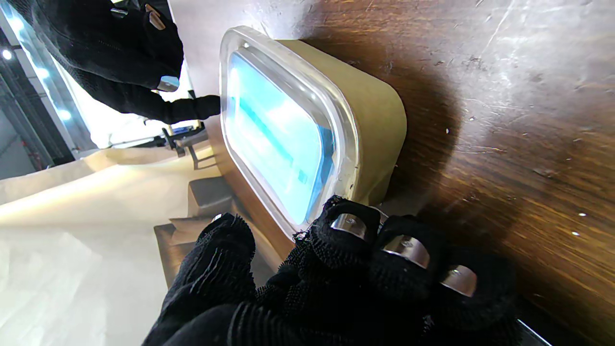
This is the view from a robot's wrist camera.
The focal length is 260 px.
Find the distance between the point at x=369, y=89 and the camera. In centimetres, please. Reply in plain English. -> The depth of the point at x=369, y=89 is 14.0 cm.
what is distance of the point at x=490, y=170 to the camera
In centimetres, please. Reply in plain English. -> The depth of the point at x=490, y=170 is 11.8 cm.
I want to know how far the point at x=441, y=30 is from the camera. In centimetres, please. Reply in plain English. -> The z-distance from the camera to the point at x=441, y=30 is 11.6 cm.
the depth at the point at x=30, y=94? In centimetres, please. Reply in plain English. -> From the lens, the point at x=30, y=94 is about 388.7 cm away.
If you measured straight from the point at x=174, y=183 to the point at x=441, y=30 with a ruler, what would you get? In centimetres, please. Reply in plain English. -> The distance separating the point at x=174, y=183 and the point at x=441, y=30 is roughly 78.9 cm.
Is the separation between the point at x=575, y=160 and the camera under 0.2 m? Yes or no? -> Yes
